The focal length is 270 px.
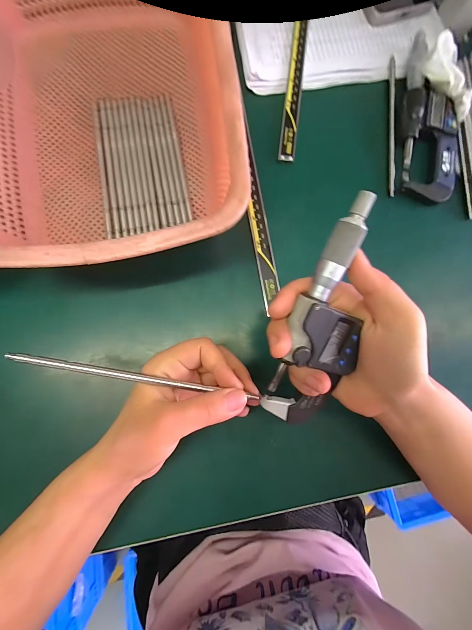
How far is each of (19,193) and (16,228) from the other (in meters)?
0.04

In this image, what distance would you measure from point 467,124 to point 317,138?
5.83 inches

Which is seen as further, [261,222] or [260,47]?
[260,47]

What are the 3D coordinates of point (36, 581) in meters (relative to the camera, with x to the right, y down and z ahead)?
(-0.126, 0.168, 0.174)

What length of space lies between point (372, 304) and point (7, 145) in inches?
13.19

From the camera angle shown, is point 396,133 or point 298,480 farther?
point 396,133

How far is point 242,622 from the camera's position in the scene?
205 mm

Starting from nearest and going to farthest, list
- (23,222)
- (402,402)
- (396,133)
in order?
(402,402), (23,222), (396,133)

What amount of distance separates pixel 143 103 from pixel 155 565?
0.54 metres

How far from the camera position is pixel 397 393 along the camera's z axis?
0.569 ft

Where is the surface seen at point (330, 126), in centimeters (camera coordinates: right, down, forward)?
(9.9, -19.6, 28.6)

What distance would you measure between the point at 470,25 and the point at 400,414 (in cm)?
40.7

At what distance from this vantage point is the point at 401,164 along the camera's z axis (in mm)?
274

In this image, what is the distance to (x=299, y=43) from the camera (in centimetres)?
29.1

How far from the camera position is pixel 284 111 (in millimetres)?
284

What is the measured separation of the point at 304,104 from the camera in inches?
11.39

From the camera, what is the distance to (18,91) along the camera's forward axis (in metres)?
0.26

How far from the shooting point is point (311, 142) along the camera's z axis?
0.28 metres

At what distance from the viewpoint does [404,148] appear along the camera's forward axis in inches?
10.82

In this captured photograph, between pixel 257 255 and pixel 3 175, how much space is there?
0.765 ft

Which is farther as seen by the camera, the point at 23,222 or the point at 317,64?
the point at 317,64

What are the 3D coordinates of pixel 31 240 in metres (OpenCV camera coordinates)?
(-0.188, -0.069, 0.252)

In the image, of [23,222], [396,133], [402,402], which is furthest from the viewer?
[396,133]
